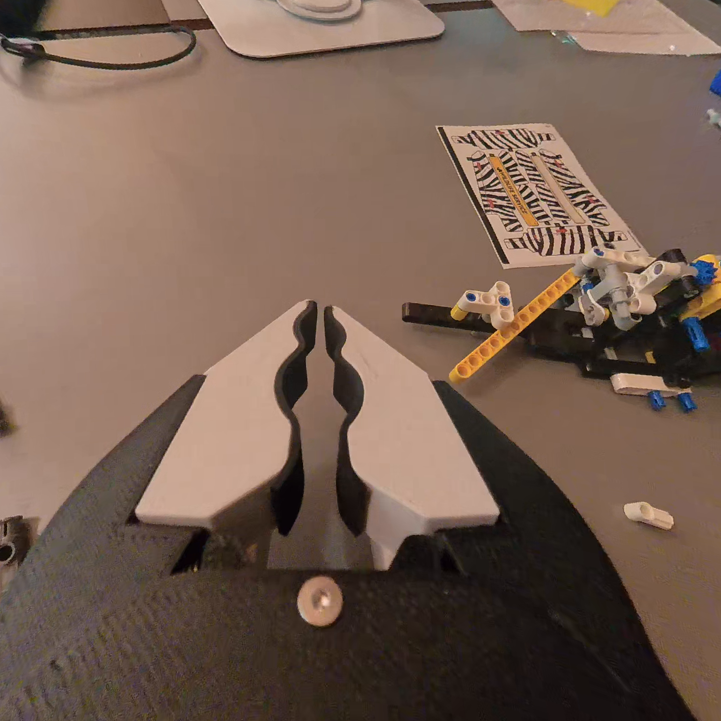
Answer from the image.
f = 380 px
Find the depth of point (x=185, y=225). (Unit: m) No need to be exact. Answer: 0.21 meters, roughly.
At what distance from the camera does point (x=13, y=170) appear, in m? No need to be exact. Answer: 0.21 meters, roughly.
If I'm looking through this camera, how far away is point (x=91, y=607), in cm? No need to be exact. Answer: It's about 5 centimeters away.
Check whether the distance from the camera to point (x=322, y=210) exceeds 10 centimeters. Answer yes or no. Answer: yes
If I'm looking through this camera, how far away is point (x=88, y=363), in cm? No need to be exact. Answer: It's 17 centimeters away.
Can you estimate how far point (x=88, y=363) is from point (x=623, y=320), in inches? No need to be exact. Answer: ~10 inches
